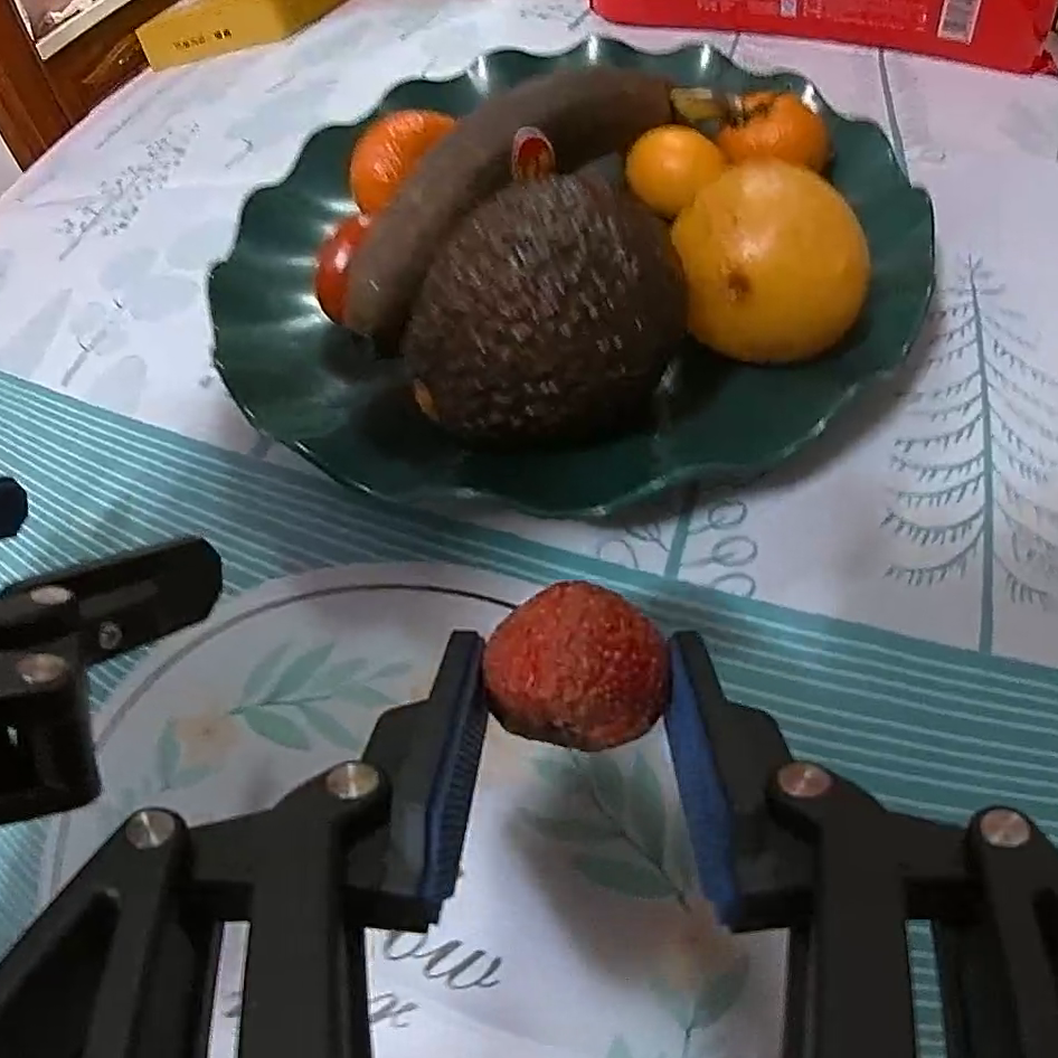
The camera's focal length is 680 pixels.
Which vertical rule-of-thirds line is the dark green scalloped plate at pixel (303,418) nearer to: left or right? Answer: Left.
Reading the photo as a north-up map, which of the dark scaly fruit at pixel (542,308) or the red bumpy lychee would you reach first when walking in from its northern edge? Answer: The dark scaly fruit.
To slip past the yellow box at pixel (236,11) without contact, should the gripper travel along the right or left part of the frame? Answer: Right.
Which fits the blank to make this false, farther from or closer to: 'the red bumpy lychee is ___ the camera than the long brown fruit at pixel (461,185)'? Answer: Farther from.
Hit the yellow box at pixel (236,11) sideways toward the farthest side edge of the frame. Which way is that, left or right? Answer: Right.
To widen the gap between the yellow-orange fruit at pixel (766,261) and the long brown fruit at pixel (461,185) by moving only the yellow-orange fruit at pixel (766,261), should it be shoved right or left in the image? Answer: Right.
